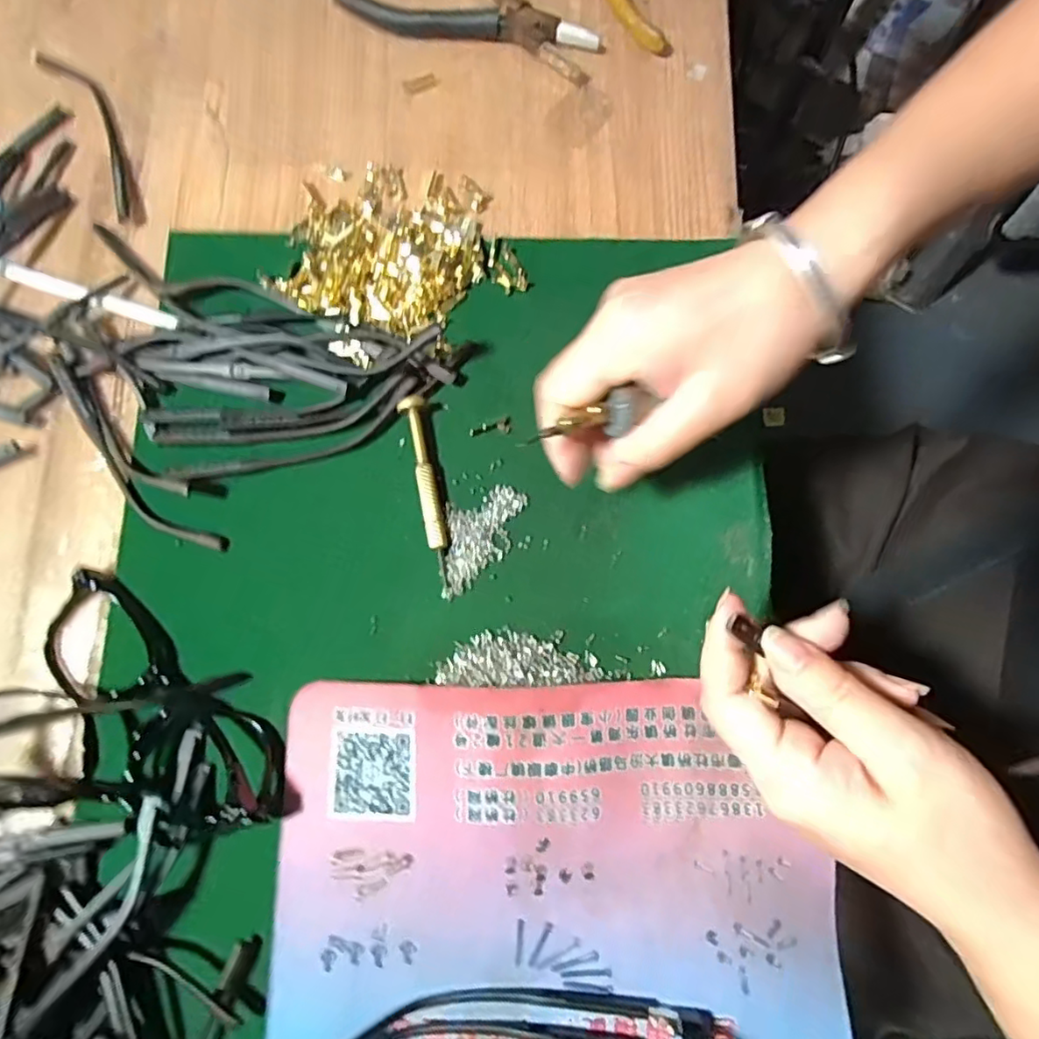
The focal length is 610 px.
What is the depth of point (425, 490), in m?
0.287
